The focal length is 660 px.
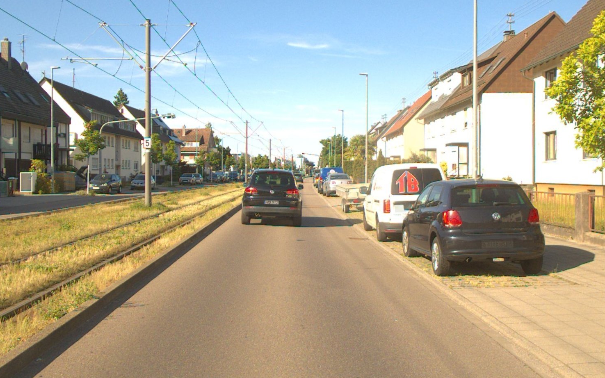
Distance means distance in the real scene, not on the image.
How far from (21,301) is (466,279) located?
6.27 m

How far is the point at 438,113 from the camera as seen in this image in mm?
53546

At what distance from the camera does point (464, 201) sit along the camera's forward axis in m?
10.2

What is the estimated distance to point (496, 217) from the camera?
32.7 ft

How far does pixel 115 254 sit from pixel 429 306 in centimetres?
637

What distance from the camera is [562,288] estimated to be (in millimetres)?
8932

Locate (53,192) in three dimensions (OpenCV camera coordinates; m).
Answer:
(-17.69, 0.25, 46.89)

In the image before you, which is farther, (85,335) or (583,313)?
(583,313)

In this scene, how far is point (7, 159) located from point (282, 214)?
41358 mm

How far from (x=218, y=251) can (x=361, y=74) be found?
3910 cm

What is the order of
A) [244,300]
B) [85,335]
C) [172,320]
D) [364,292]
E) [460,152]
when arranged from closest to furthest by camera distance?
[85,335] < [172,320] < [244,300] < [364,292] < [460,152]

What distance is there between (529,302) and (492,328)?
1.29m

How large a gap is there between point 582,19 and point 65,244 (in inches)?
1002

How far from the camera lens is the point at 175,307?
7838 millimetres

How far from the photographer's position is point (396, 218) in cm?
1534

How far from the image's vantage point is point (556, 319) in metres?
7.17

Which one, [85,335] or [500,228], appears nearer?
[85,335]

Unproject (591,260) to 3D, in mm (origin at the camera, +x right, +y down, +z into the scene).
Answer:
(4867, 1143, 11267)

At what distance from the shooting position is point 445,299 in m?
8.72

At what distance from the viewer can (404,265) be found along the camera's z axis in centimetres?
1210

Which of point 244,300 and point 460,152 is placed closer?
point 244,300

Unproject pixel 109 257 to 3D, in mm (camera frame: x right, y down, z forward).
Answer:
(-3425, 1157, 11735)

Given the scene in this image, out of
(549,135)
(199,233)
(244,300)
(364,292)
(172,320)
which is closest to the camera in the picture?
(172,320)
